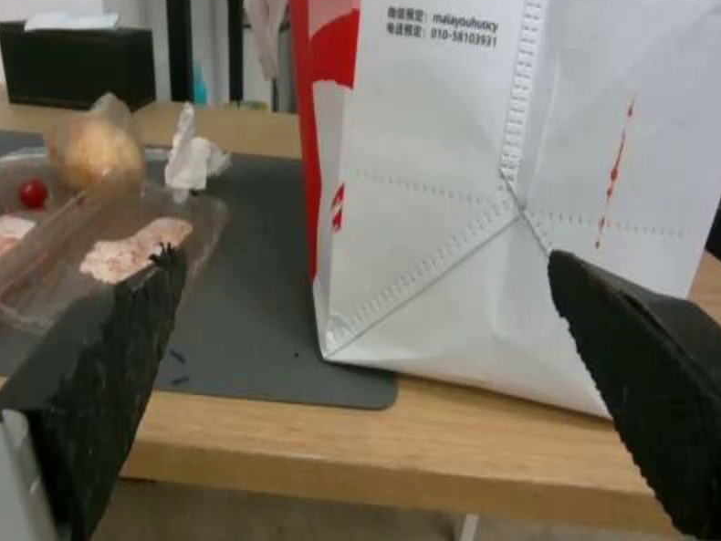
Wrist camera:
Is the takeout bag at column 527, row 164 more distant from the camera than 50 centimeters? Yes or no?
no
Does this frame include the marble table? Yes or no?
no
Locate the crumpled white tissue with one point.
column 192, row 154
